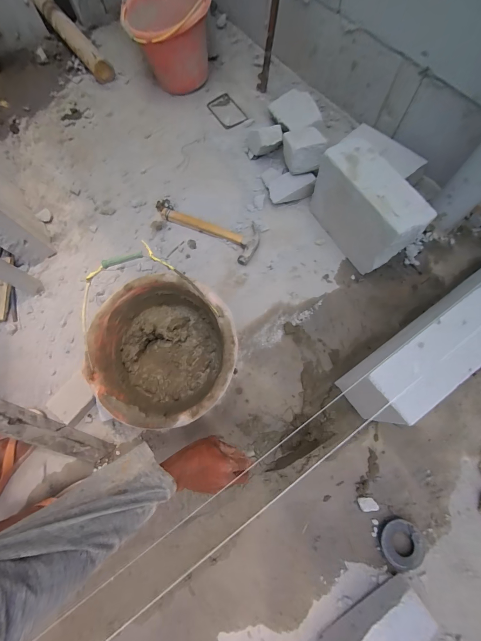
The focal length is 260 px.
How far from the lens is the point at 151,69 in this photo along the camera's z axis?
101.6 centimetres

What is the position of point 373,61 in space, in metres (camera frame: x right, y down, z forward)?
(0.379, -0.740, 0.756)

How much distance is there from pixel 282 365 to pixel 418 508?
16.27 inches

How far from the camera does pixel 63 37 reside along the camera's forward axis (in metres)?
1.115

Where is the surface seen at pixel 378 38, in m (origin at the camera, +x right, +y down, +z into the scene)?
(0.371, -0.761, 0.713)

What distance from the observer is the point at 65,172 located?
913 millimetres

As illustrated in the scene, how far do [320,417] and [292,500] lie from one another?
0.185m

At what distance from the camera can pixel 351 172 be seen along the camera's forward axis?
602mm

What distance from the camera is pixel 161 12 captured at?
884mm

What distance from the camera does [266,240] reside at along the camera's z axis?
779 mm

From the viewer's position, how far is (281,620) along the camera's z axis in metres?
0.520

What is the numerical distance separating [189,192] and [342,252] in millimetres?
515

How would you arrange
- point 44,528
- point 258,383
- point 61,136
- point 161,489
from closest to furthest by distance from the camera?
point 44,528 < point 161,489 < point 258,383 < point 61,136

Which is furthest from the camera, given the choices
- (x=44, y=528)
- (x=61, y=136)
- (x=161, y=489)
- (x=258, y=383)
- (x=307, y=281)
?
(x=61, y=136)

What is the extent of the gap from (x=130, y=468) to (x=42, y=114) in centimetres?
132.2

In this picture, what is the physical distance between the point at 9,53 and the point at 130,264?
3.887ft

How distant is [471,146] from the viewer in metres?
0.675

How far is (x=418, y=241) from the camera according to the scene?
752 mm

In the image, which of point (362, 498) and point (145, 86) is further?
point (145, 86)

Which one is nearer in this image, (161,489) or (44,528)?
(44,528)

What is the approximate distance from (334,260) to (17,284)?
85.2 centimetres

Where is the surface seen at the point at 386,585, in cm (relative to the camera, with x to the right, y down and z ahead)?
(28.6, 52.0, 52.0)

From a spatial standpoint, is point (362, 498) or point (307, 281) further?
point (307, 281)
